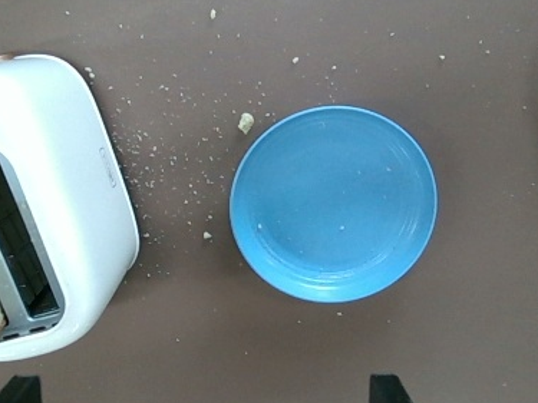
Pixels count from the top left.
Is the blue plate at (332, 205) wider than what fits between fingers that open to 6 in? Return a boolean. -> true
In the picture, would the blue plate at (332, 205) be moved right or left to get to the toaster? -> left
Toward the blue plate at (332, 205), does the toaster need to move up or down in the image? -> down
